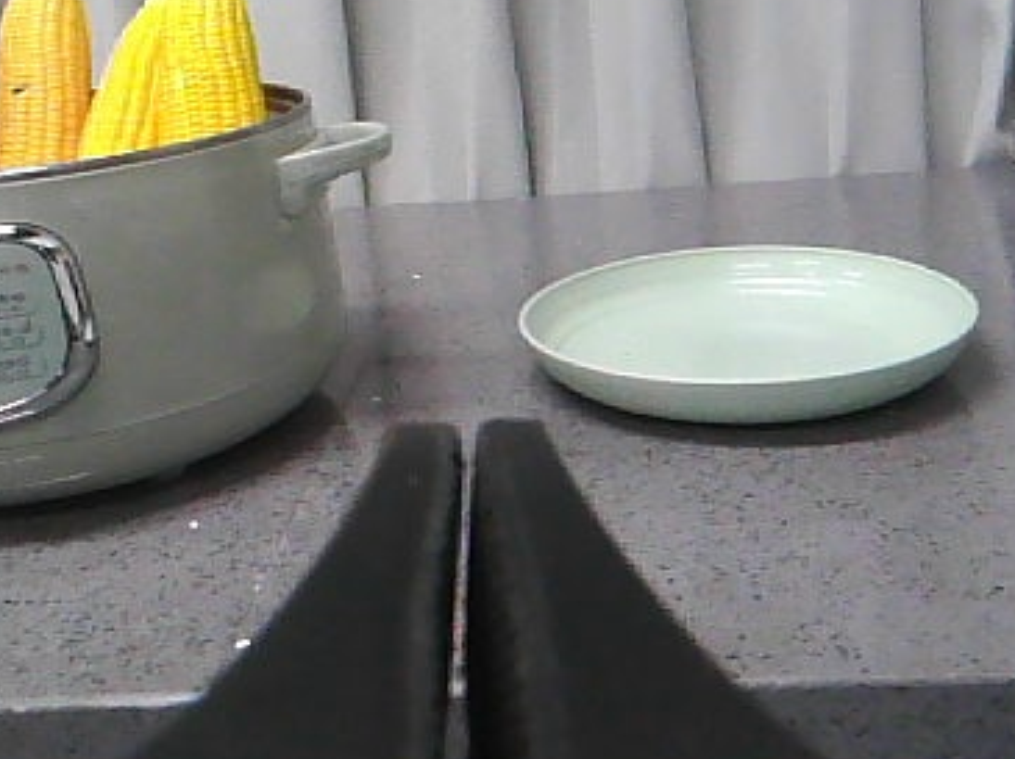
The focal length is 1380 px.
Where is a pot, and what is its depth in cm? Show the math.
Pixel: (70, 326)
Edge pixels: (43, 168), (74, 492)
Span in the image = sqrt((74 - 43)^2 + (492 - 168)^2) = 325 px
Real span: about 12.1 cm
Distance from the camera = focal length * real span / span in the image = 1380 * 12.1 / 325 = 51.4 cm
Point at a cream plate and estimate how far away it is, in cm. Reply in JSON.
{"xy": [727, 332], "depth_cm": 64.6}
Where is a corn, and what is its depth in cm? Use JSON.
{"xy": [34, 112], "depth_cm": 64.6}
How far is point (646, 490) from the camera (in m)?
0.502
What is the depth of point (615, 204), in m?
0.955
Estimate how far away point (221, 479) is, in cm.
54.4
